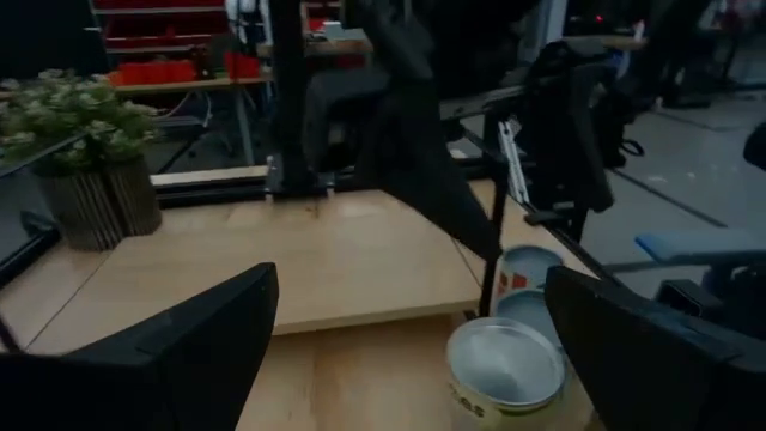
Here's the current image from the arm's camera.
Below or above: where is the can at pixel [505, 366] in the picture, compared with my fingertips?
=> below
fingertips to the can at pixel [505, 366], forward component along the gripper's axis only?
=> 9.4 centimetres
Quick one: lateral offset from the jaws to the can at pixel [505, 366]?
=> 6.3 centimetres right
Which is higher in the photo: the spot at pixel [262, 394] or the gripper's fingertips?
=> the gripper's fingertips
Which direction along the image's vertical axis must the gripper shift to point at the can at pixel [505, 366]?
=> down
